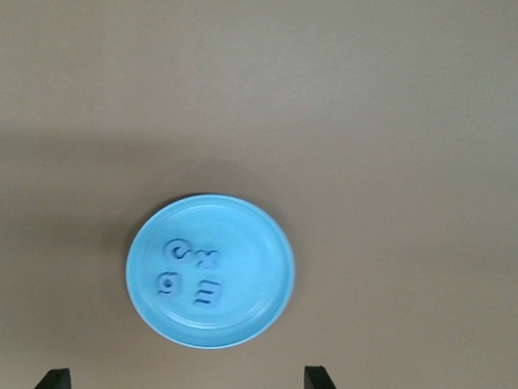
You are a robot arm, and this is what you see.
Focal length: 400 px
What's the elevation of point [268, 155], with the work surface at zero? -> 0 mm
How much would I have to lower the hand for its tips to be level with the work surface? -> 317 mm
